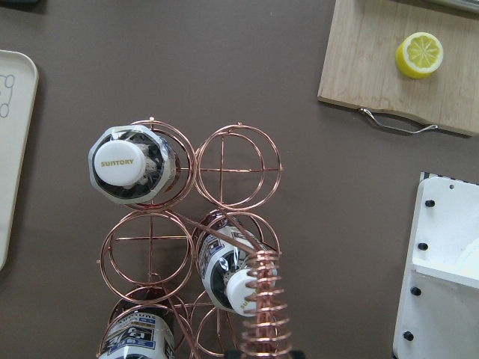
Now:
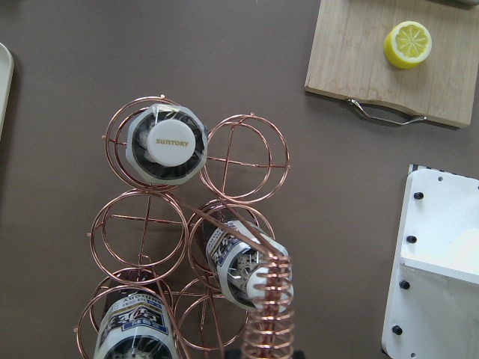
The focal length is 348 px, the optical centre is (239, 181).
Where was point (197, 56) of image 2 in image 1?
[214, 67]
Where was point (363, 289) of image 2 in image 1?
[374, 295]
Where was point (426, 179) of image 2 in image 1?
[437, 187]
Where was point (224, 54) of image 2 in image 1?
[239, 64]
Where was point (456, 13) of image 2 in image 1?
[467, 24]
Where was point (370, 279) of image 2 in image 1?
[381, 285]
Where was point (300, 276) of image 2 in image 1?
[312, 281]
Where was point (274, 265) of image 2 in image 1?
moved
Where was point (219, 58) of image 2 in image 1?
[235, 69]
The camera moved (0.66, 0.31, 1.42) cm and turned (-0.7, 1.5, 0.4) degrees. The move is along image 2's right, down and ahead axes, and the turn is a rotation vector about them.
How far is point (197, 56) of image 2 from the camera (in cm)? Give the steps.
In image 1: (214, 67)
Lens distortion: small
With the camera's turn undone = (214, 67) rotated by (0.7, -1.5, -0.4) degrees = (204, 62)
Disparity in x = 204 - 197 = 7 px, too small to triangulate
Estimated depth ≈ 47.4 cm
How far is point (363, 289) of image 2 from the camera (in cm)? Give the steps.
In image 1: (374, 295)
Lens distortion: small
With the camera's turn undone = (374, 295) rotated by (0.7, -1.5, -0.4) degrees = (364, 288)
Disparity in x = 364 - 363 = 1 px, too small to triangulate
Estimated depth ≈ 46.8 cm
